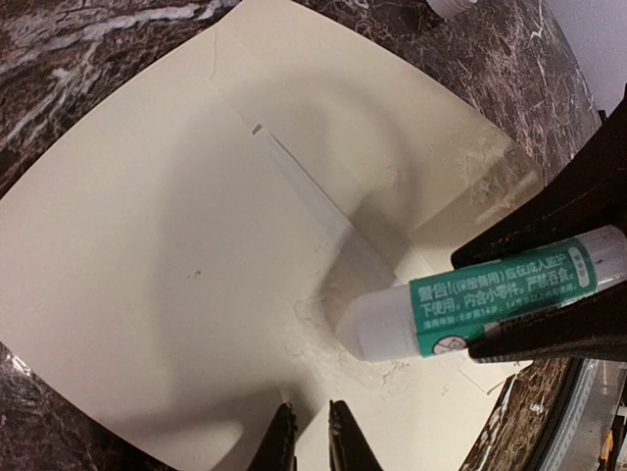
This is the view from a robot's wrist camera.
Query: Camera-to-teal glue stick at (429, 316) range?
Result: 3.1 inches
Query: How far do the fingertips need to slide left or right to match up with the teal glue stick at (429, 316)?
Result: 1.1 inches to the right
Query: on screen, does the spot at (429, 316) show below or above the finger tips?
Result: Above
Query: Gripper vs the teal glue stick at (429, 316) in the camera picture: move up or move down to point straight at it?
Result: Up
